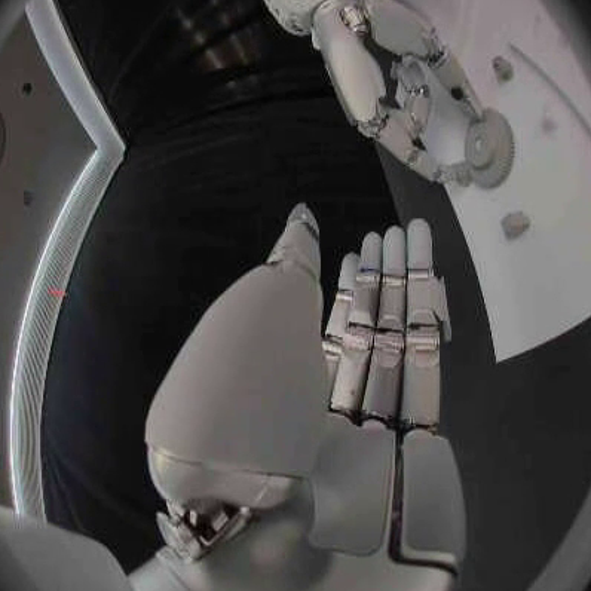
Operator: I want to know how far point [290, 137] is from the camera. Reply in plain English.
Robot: The estimated depth of point [290, 137] from the camera is 103.3 cm.
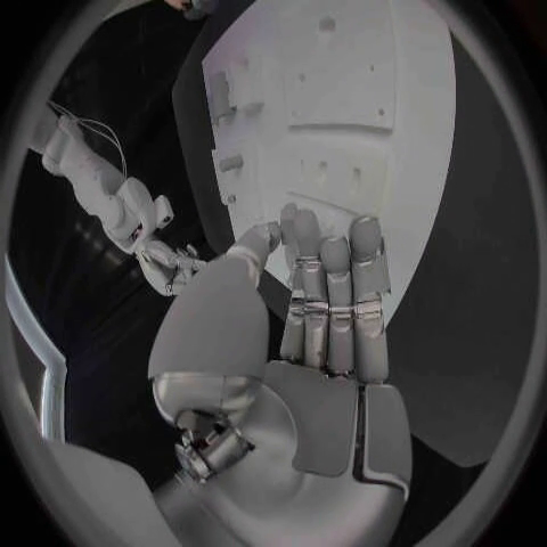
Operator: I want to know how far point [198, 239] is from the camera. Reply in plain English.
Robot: The estimated depth of point [198, 239] from the camera is 144.7 cm.
